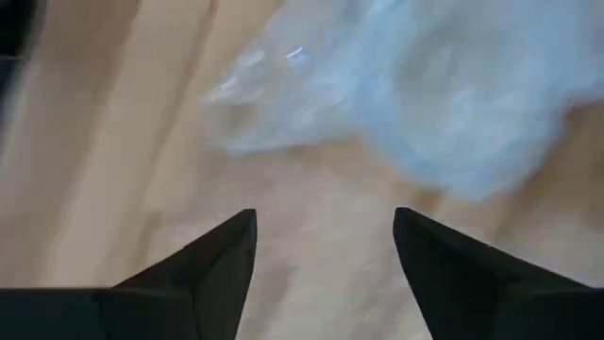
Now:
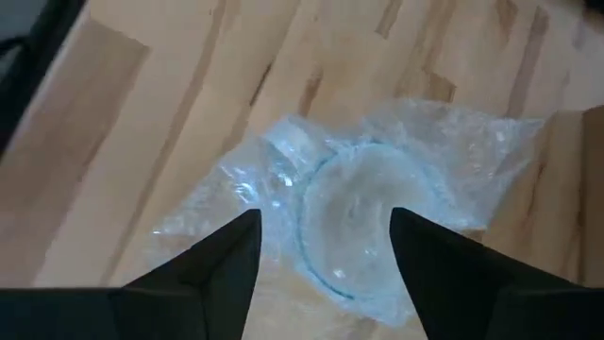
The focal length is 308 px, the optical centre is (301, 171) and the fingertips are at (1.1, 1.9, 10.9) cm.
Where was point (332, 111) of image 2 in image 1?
out of view
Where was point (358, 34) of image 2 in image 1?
out of view
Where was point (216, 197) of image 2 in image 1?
[268, 62]
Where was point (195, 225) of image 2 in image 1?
[248, 92]
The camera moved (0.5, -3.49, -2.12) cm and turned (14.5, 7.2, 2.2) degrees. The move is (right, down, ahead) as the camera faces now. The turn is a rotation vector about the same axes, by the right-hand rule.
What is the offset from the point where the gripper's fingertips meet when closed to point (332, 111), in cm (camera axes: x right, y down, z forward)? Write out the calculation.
Match in image 1: out of view, so can't triangulate
Depth ~ 27.6 cm
Right of the camera = (x - centre x) * depth / focal length = (332 - 301) * 27.6 / 308 = 2.8 cm
Down from the camera = (y - centre y) * depth / focal length = (111 - 171) * 27.6 / 308 = -5.4 cm
Offset = (right, down, depth) - fingertips = (2.8, -5.4, 27.6) - (1.1, 1.9, 10.9) = (1.7, -7.3, 16.7) cm
Would the fingertips close on that exact spot? no
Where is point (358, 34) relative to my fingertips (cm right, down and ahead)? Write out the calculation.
Match in image 1: out of view, so can't triangulate
Depth ~ 28.6 cm
Right of the camera = (x - centre x) * depth / focal length = (358 - 301) * 28.6 / 308 = 5.3 cm
Down from the camera = (y - centre y) * depth / focal length = (34 - 171) * 28.6 / 308 = -12.7 cm
Offset = (right, down, depth) - fingertips = (5.3, -12.7, 28.6) - (1.1, 1.9, 10.9) = (4.2, -14.6, 17.7) cm
Would the fingertips close on that exact spot? no
